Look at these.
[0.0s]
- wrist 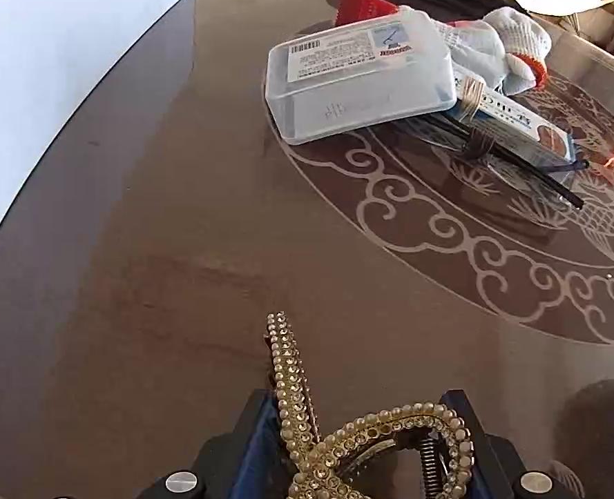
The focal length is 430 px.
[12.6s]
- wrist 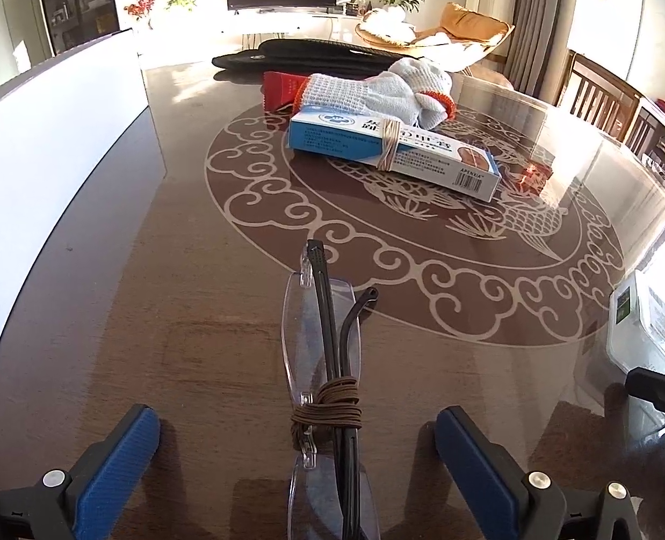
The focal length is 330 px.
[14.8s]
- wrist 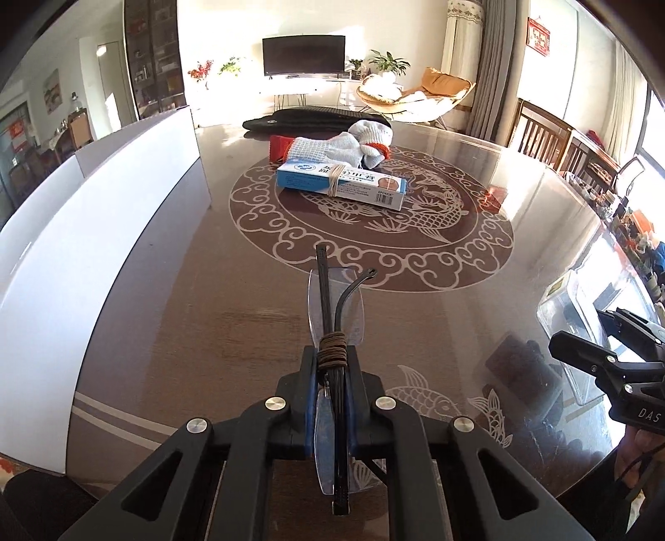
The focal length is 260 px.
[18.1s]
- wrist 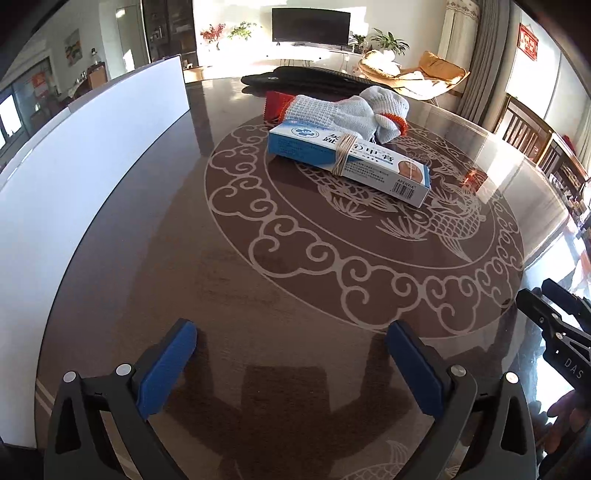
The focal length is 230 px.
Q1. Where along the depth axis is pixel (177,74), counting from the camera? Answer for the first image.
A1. 24.2 cm

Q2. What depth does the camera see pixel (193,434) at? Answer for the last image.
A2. 8.1 cm

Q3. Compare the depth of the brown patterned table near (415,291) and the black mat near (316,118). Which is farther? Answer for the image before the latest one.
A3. The black mat

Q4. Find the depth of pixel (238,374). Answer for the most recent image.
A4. 10.1 cm

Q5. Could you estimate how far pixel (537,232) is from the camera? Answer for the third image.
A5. 26.3 cm

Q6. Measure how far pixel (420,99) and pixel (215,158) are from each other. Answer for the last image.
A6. 188.2 cm

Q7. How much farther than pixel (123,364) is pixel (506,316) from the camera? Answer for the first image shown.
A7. 3.4 cm

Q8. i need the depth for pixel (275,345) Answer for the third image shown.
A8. 16.3 cm

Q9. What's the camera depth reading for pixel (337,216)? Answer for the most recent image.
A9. 15.8 cm

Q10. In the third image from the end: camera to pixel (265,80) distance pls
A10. 27.4 cm

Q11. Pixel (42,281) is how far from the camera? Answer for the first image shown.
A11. 15.2 cm

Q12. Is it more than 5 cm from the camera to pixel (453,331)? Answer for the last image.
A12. Yes

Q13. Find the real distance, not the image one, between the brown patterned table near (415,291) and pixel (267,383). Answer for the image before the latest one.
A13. 12.9 cm

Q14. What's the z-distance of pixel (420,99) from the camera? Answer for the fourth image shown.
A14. 123.4 cm

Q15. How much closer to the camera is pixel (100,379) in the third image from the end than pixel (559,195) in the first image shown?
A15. 12.4 cm

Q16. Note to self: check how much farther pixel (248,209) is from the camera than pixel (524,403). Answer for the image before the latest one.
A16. 12.5 cm

